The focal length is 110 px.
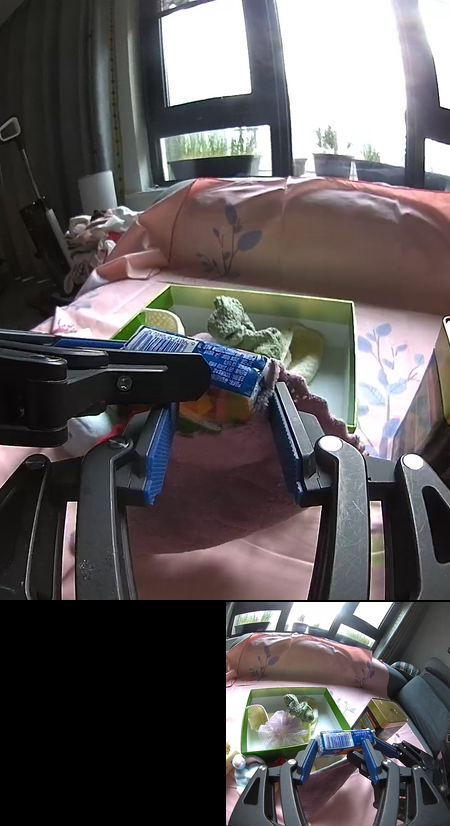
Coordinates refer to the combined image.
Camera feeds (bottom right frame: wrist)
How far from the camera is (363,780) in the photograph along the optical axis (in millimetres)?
248

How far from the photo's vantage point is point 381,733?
27.3 centimetres

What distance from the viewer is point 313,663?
1.610 feet

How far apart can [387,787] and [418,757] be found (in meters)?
0.117

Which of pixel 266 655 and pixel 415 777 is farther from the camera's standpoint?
pixel 266 655

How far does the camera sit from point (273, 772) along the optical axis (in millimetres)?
65

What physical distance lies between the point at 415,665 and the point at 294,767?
1.532 m

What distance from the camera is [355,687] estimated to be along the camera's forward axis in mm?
636

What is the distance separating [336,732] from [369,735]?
1.84 inches

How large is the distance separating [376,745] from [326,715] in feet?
0.857

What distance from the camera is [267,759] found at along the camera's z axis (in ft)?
0.579

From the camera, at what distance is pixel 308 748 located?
9.5cm

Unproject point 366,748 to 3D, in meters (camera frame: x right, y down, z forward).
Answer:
(0.028, 0.034, 0.098)

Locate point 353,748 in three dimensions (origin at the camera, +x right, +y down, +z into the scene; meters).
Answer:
(0.018, 0.040, 0.116)

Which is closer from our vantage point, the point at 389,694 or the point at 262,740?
the point at 262,740

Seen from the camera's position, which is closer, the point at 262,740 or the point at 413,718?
the point at 262,740

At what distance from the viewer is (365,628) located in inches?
38.24
